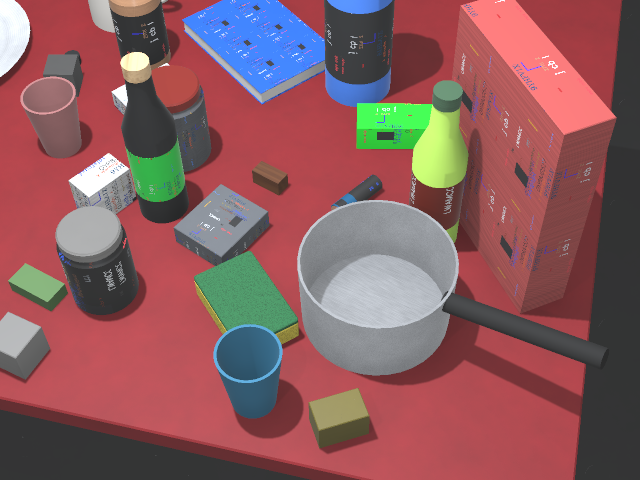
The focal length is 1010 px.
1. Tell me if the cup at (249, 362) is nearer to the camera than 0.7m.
no
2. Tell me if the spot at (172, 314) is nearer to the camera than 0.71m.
no
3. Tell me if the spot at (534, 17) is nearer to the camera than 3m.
yes
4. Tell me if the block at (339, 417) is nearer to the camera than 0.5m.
no
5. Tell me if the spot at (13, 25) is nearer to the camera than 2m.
yes
